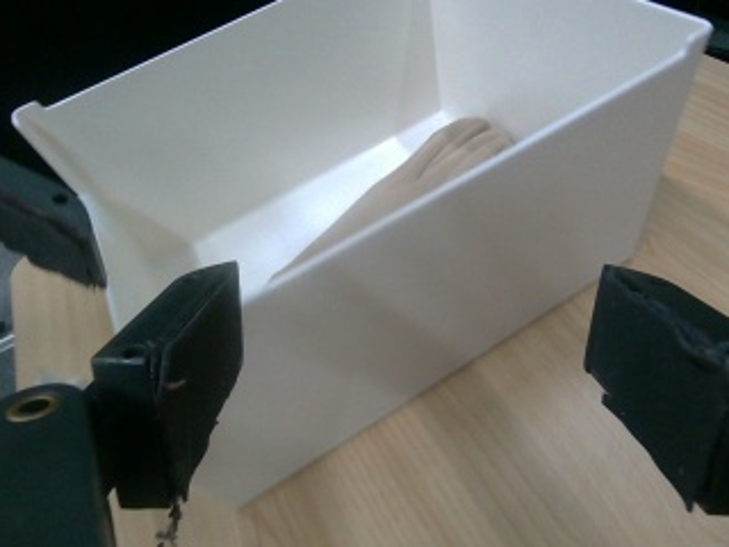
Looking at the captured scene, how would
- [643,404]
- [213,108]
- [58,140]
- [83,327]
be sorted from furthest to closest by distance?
[83,327]
[213,108]
[58,140]
[643,404]

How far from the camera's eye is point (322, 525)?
0.253 meters

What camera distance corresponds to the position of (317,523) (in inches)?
10.01

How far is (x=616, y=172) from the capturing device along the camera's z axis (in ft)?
0.751

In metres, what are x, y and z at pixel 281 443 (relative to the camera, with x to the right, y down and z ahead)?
(-0.041, 0.083, 0.243)

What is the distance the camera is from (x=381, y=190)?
0.369 m

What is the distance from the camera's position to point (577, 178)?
217 mm

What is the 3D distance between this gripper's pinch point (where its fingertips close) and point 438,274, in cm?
10.4

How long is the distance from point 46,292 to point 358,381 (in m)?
0.294

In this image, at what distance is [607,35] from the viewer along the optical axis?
241 mm

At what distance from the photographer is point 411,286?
0.685ft

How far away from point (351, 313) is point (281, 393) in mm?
49

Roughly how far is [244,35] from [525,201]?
0.719 feet

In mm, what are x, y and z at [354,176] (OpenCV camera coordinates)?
(-8, -79, 403)

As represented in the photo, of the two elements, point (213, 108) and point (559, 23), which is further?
point (213, 108)

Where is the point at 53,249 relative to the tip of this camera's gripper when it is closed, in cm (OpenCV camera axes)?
(-8.0, -1.2, 0.1)

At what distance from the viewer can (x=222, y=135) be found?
0.350 m

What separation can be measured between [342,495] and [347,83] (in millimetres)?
284

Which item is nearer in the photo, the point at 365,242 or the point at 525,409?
the point at 365,242

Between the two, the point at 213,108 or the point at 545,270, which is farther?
the point at 213,108

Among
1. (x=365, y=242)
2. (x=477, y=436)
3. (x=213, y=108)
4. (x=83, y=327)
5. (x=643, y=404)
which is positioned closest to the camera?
(x=643, y=404)

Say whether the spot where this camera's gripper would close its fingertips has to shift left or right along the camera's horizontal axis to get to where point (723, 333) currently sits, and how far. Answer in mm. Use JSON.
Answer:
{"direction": "right", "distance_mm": 43}

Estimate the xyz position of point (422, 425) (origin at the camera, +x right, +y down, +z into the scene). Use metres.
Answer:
(0.032, 0.084, 0.274)

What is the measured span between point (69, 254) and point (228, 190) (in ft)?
0.902

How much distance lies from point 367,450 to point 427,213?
0.150 m

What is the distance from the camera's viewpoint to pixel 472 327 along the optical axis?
26.2 centimetres

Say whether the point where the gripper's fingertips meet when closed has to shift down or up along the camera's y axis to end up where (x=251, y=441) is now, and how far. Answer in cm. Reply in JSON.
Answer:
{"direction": "down", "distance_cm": 7.1}
